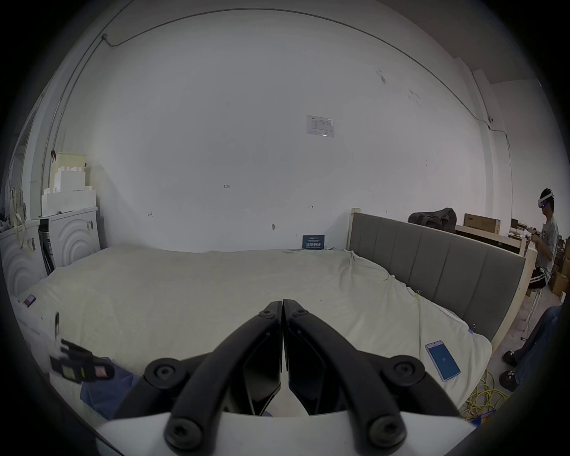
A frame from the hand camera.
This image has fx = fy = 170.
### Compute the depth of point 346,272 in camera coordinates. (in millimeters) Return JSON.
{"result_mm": 811}

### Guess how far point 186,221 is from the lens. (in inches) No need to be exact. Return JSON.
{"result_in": 43}

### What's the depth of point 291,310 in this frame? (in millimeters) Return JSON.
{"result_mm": 87}

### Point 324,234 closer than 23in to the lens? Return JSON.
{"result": false}

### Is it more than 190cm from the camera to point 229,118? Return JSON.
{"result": false}

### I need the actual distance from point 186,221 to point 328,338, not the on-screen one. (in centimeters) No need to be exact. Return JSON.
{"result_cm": 128}

